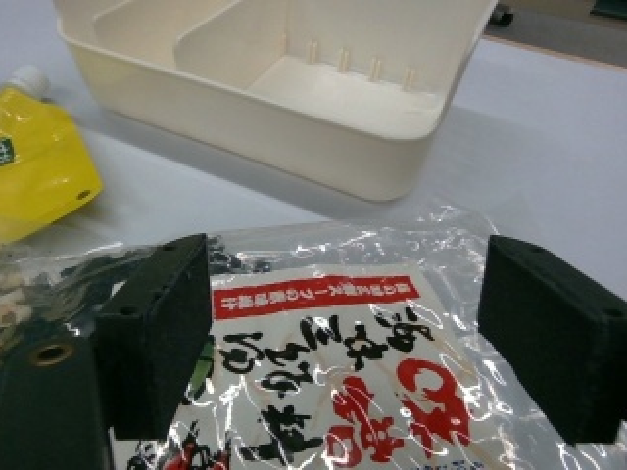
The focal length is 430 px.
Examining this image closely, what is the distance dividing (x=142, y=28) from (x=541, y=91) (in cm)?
28.7

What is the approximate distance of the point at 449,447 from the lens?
13.1 centimetres

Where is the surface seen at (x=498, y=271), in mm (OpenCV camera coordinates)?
(40, 8, 93)

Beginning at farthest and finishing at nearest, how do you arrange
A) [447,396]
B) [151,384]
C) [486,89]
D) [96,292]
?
[486,89], [96,292], [447,396], [151,384]

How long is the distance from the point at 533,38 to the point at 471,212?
6.406 ft

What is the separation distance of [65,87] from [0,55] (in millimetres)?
74

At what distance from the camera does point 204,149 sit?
253mm

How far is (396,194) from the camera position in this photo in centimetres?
22.4

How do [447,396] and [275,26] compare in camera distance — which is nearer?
[447,396]

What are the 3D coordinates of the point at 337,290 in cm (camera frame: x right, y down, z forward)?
(0.9, 2.1, 16.1)

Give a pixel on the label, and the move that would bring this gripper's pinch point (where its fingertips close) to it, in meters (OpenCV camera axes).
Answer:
[336, 373], offset (0.000, 0.039, 0.027)

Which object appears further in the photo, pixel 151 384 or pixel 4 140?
pixel 4 140

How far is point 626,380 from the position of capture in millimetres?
68

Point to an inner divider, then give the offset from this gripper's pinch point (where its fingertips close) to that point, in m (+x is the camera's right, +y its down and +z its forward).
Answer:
(218,38), offset (-0.062, -0.120, 0.130)

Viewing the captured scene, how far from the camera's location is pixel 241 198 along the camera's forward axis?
22.8 centimetres

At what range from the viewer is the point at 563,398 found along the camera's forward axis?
0.075 metres

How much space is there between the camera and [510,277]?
8.9 centimetres

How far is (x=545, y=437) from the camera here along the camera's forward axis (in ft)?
0.512

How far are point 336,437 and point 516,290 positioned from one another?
7.2cm
